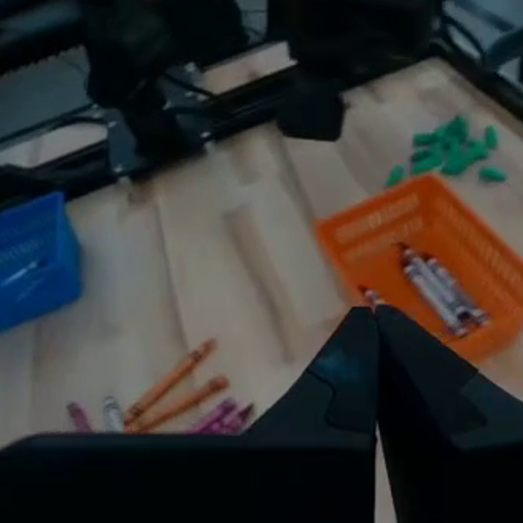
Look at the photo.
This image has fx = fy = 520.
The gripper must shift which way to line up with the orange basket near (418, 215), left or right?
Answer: right
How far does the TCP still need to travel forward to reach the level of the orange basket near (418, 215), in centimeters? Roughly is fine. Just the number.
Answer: 33
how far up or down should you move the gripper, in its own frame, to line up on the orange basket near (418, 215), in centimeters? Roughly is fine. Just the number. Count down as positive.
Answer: 8
